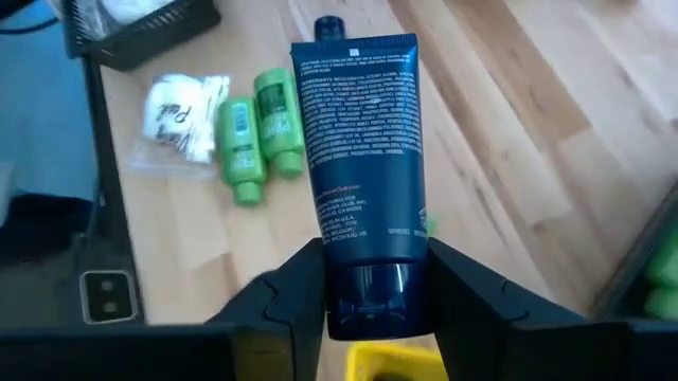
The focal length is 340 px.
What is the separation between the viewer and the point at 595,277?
9.18 inches

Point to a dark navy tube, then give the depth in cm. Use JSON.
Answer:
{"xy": [360, 159], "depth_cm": 9.4}

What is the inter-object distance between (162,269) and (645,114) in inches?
16.18

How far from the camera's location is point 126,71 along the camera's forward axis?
1.234 ft

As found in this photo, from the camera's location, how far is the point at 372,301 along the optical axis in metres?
0.085

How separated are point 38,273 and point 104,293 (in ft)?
0.411

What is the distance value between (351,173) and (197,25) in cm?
34.6

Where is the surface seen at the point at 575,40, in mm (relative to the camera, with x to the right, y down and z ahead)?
(186, -122, 276)

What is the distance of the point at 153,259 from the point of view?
0.313 meters

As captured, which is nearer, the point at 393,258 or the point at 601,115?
the point at 393,258

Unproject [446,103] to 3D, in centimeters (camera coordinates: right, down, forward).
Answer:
(8.4, -7.3, 28.7)

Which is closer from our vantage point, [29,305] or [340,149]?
[340,149]

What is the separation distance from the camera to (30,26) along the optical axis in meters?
0.435

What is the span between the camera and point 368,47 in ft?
0.329

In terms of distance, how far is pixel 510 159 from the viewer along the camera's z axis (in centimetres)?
26.5

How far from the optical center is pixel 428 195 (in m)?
0.272

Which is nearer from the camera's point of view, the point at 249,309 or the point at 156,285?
the point at 249,309

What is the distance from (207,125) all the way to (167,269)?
0.442 feet
